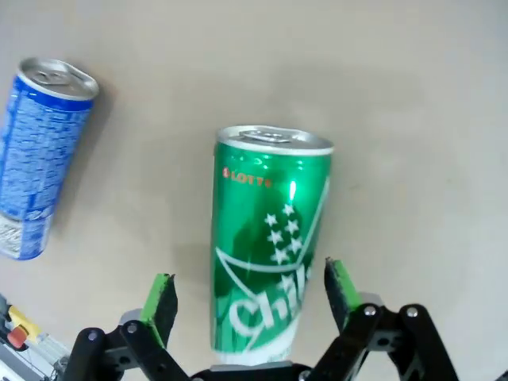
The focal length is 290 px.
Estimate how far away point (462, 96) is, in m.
0.12
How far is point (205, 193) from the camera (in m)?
0.16
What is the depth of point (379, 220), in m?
0.15
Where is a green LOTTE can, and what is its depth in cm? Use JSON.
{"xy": [270, 254], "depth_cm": 11.3}
